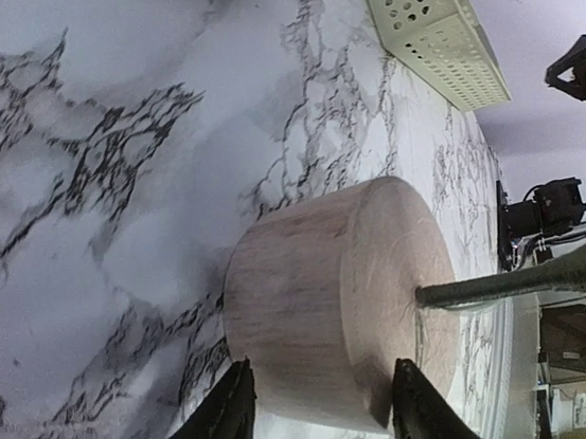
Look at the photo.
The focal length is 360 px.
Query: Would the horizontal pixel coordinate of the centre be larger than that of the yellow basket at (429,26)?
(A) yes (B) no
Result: B
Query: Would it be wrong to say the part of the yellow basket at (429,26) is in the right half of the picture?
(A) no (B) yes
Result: A
